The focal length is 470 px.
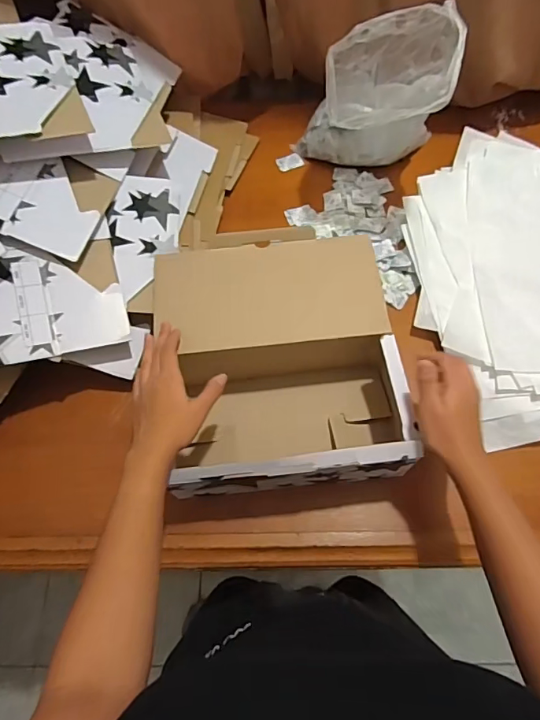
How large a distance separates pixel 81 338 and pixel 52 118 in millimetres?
266

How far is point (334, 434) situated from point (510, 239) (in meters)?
0.395

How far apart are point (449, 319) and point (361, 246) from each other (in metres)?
0.160

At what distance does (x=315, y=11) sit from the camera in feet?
2.327

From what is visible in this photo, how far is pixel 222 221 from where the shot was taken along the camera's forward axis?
0.743m

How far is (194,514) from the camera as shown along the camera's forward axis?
1.864 ft

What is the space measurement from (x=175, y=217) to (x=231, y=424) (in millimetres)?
298

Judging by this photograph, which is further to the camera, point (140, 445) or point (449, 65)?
point (449, 65)

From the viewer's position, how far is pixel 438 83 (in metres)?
0.542

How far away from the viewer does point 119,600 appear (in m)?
0.370

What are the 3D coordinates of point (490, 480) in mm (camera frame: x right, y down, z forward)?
(196, 108, 422)

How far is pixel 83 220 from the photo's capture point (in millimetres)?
611

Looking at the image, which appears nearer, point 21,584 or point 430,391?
point 430,391

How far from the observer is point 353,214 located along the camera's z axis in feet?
2.441

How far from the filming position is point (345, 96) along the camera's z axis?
678mm

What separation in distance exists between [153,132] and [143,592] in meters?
0.579

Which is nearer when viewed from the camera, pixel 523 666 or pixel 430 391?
pixel 523 666

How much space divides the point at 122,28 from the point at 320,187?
39.7 centimetres

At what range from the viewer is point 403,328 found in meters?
0.666

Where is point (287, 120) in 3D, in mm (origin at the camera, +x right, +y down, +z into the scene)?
(32, -432, 858)

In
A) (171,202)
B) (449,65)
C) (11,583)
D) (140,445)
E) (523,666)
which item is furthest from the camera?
(11,583)

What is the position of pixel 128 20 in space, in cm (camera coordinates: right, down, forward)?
(-22.0, -52.8, 74.1)

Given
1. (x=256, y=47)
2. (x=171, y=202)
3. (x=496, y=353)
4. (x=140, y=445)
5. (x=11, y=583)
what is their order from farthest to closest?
1. (x=11, y=583)
2. (x=256, y=47)
3. (x=171, y=202)
4. (x=496, y=353)
5. (x=140, y=445)
